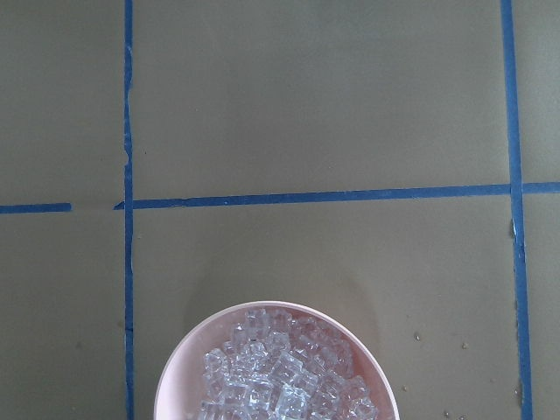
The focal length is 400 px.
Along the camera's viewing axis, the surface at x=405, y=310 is 405 mm out.
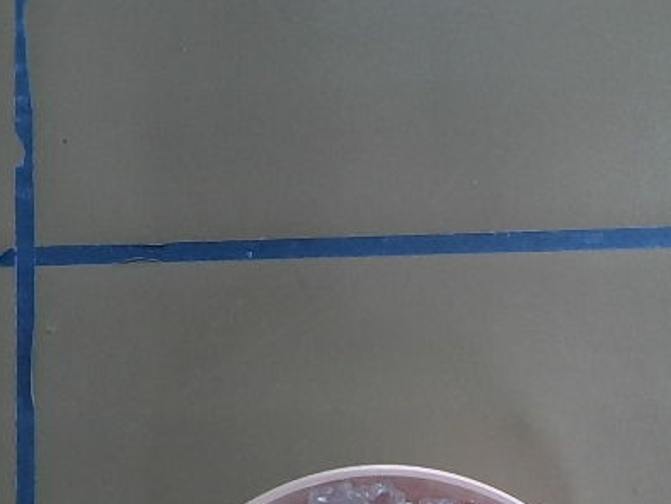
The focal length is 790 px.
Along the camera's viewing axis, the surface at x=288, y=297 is 394 mm out.
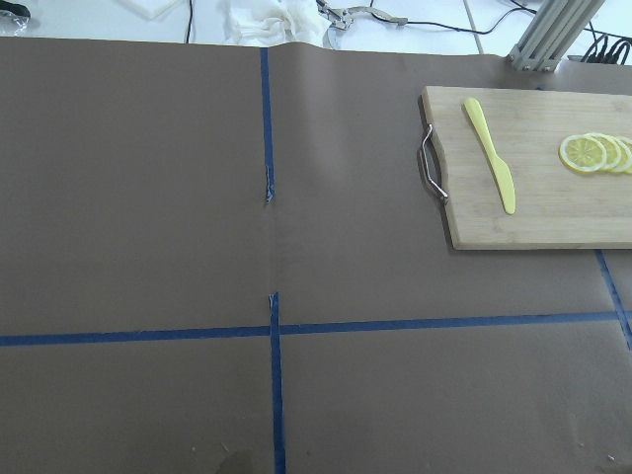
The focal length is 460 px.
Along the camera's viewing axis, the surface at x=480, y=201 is 552 mm out.
